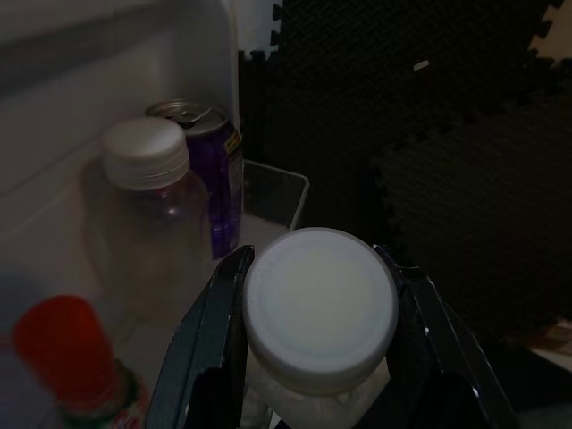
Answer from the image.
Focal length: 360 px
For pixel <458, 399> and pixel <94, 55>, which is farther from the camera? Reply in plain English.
pixel <94, 55>

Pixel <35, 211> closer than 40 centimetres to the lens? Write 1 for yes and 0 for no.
1

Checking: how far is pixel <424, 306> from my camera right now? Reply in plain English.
Estimated at 7.4 centimetres.

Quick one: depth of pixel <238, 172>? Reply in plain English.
28.6 centimetres.

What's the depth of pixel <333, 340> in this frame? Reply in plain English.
7.6 centimetres or so.

